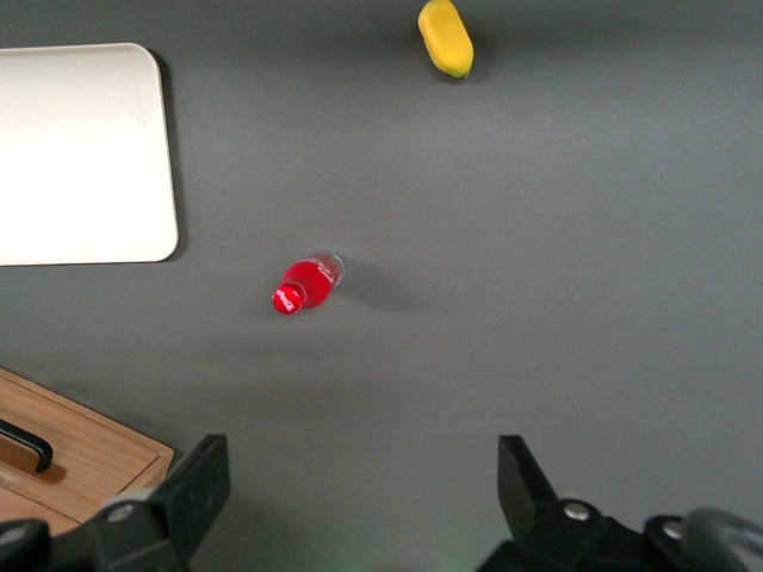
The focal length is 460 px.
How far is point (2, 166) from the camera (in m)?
0.602
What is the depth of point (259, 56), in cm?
56.4
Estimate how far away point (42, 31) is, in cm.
56.8
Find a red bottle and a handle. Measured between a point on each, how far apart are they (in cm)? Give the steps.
Red bottle: at (311, 279), depth ≈ 47.2 cm
Handle: at (12, 431), depth ≈ 52.7 cm
Offset in the image plane ≈ 39.7 cm
Depth offset = 52.7 − 47.2 = 5.5 cm
Total distance = √(offset in the image plane² + depth offset²) = √(39.7² + 5.5²) = 40.1 cm
